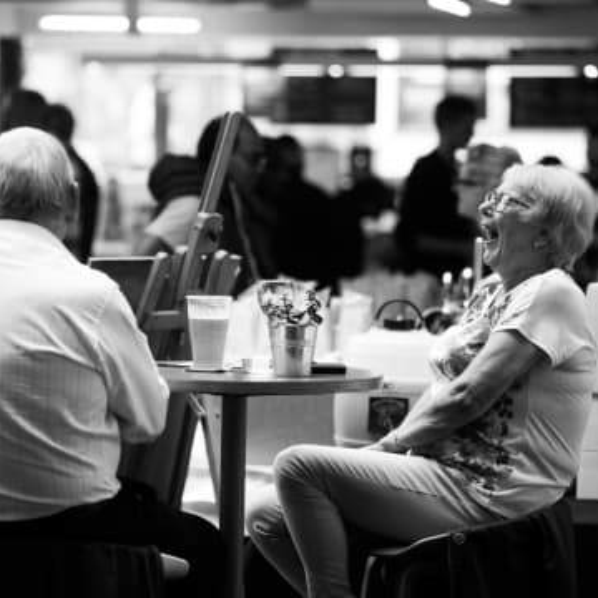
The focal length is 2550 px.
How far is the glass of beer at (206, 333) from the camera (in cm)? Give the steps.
Edges: (208, 294), (208, 371)
True size ~ 16.4 cm
Size in the image = 371 - 294 = 77 px
Distance = focal length * true size / size in the image = 2550 * 16.4 / 77 = 543.1 cm
